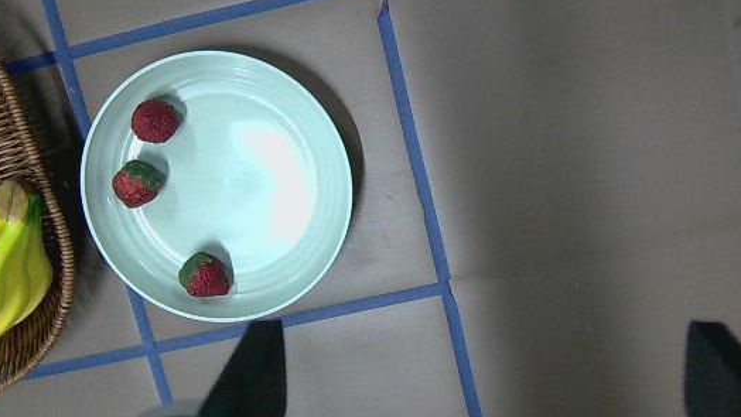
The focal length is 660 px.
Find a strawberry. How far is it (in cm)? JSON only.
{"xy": [204, 276], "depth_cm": 47.4}
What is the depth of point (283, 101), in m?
0.47
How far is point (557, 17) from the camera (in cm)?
46.3
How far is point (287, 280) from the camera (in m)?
0.48
